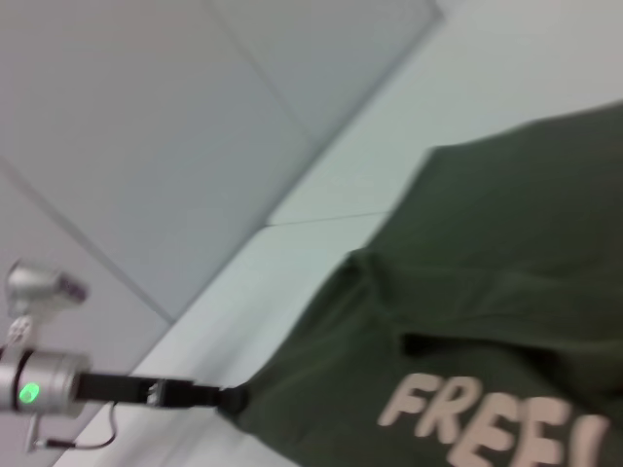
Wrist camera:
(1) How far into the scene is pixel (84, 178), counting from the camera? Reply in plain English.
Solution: It's 81.7 cm away.
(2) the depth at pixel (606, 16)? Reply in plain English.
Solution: The camera is 70.7 cm from pixel (606, 16).
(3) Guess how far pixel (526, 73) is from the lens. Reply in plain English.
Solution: Maybe 73.5 cm.
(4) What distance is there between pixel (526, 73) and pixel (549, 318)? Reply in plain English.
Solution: About 43.5 cm apart.
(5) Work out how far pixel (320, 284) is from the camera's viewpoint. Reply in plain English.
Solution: About 66.5 cm.
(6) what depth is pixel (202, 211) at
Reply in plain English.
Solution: The depth is 91.4 cm.
